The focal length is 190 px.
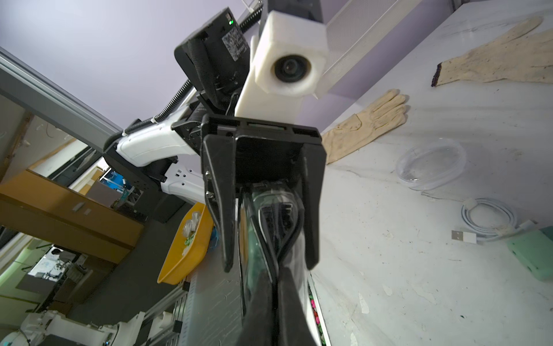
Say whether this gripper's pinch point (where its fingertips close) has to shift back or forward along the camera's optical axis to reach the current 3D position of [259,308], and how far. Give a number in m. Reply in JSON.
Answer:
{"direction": "back", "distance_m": 0.026}

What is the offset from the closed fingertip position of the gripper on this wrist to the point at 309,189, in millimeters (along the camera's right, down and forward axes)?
(26, -36, 47)

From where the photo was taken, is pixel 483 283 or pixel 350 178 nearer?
pixel 483 283

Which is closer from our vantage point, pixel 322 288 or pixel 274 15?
pixel 274 15

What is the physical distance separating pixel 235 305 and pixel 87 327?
25.92 inches

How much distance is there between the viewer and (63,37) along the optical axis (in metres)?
0.504

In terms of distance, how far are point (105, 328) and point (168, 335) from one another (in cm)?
33.1

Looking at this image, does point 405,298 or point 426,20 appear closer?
point 405,298

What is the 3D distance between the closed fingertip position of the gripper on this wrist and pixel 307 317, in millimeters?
366

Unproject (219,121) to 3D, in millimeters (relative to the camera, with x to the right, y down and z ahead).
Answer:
(-43, -36, 155)

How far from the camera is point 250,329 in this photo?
0.061 metres

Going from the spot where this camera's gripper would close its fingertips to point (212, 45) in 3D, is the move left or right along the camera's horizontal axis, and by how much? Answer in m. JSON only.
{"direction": "left", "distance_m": 0.056}

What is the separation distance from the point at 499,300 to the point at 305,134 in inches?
12.18

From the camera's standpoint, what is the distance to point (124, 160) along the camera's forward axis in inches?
14.84

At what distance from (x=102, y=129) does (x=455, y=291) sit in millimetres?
915

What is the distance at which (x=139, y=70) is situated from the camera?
22.12 inches

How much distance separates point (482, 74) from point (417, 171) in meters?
0.239

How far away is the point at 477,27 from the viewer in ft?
1.548

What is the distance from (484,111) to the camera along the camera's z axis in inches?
14.21

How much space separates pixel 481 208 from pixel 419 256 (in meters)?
0.111

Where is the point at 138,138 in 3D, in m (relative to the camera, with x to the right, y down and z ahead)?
(-0.233, -0.049, 0.337)

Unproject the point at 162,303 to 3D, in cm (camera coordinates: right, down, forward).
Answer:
(-44.1, 50.2, 77.7)

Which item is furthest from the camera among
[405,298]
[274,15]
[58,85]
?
[58,85]

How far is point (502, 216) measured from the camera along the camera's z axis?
27.1 centimetres

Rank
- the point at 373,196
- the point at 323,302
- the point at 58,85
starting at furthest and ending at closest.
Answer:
the point at 58,85 → the point at 373,196 → the point at 323,302

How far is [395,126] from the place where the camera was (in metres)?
0.475

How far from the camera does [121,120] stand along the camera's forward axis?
62.7 centimetres
